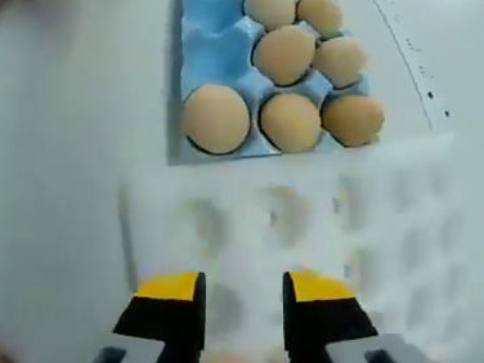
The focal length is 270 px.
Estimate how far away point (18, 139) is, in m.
0.168
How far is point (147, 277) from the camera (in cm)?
13.8
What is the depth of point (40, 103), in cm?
18.0
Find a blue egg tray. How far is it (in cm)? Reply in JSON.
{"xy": [219, 37], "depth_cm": 19.3}
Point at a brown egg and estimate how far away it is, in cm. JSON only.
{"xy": [353, 117], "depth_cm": 17.8}
